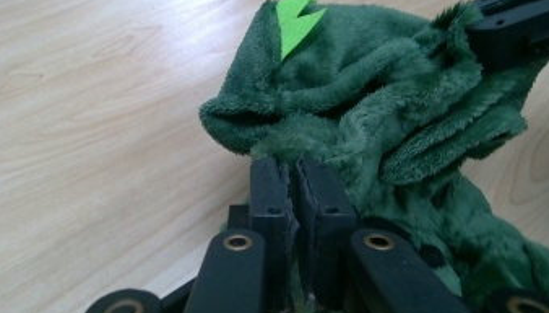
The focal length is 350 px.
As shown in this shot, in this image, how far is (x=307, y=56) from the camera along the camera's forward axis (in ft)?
0.504

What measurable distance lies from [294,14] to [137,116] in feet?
0.433

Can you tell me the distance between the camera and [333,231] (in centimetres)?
7.4

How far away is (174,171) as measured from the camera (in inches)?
8.50

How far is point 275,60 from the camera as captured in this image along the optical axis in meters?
0.151

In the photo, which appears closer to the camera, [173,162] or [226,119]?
[226,119]

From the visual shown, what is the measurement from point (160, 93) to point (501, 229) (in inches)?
8.86

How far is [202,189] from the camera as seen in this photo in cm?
21.2

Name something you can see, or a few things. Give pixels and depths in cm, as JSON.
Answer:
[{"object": "cloth", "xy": [361, 124], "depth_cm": 13.4}]

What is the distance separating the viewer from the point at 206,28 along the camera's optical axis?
0.967 feet

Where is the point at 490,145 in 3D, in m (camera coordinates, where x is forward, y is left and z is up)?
(0.161, -0.095, 0.005)

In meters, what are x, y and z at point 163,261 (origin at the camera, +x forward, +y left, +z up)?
(0.185, 0.060, -0.056)

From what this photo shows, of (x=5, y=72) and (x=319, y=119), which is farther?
(x=5, y=72)

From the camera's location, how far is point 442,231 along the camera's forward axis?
19.0cm

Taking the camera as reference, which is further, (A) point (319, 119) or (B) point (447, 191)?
(B) point (447, 191)

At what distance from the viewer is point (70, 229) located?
0.187 metres

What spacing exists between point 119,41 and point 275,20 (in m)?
0.170

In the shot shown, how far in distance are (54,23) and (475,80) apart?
298 mm
